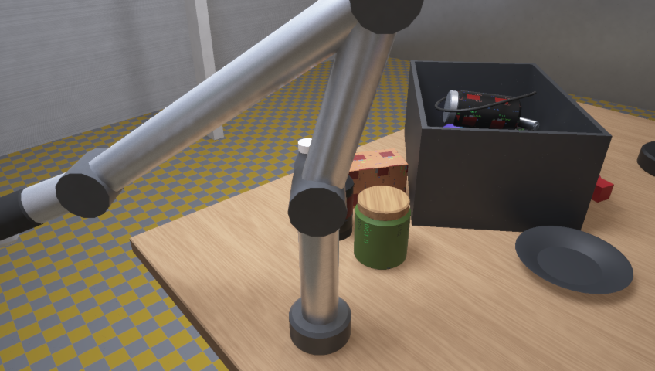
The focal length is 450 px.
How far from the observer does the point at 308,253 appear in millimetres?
464

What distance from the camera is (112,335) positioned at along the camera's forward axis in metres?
1.35

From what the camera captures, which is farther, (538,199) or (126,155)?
(538,199)

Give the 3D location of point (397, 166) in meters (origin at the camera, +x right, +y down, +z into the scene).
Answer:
(0.117, -0.032, 0.763)

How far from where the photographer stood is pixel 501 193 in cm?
69.3

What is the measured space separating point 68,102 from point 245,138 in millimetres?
1011

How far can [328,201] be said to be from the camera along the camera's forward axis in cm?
41.9

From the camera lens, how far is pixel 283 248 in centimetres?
68.9

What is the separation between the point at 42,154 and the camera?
7.903 ft

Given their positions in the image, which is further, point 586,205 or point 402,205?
point 586,205

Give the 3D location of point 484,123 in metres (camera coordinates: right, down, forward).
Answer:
(0.285, -0.113, 0.822)

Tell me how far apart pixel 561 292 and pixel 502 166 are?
0.625 feet

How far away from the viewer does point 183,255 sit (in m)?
0.68

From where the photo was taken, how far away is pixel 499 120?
81.4 cm

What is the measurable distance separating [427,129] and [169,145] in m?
0.37

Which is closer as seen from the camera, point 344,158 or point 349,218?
point 344,158

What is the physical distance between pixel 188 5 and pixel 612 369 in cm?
229.5
